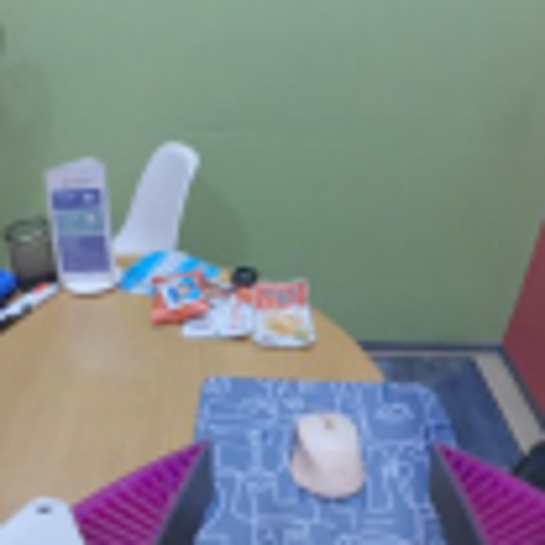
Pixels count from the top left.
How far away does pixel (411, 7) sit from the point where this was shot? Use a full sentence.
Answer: Looking through the camera, pixel (411, 7) is about 117 centimeters away.
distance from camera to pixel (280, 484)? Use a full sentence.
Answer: Pixel (280, 484) sits 42 centimeters from the camera.
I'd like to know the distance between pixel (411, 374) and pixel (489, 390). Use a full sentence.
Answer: The distance from pixel (411, 374) to pixel (489, 390) is 33 centimeters.
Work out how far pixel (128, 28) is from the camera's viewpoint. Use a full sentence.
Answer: The estimated depth of pixel (128, 28) from the camera is 120 centimeters.
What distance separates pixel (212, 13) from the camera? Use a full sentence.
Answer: From the viewpoint of this photo, pixel (212, 13) is 119 centimeters away.
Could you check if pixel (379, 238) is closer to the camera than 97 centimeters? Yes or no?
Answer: no
